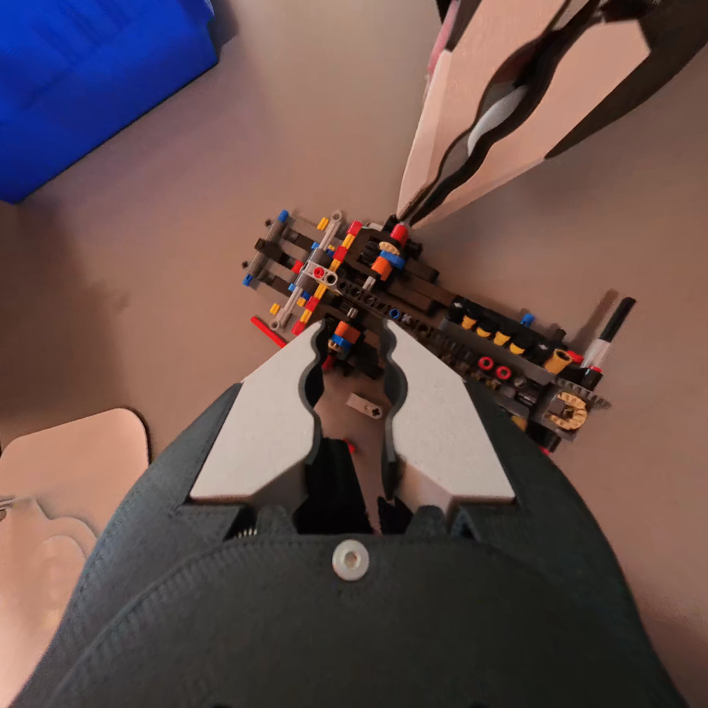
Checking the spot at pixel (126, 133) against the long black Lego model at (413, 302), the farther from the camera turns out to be the spot at pixel (126, 133).
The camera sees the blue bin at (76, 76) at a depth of 22.9 centimeters.
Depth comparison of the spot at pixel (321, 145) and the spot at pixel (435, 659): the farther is the spot at pixel (321, 145).
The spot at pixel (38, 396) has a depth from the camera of 26.3 centimeters.
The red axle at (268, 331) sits 20.1 centimeters from the camera.
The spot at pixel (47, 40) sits 20.5 centimeters from the camera.
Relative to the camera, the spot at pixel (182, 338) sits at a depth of 22.7 centimeters.
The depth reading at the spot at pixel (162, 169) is 25.6 centimeters.
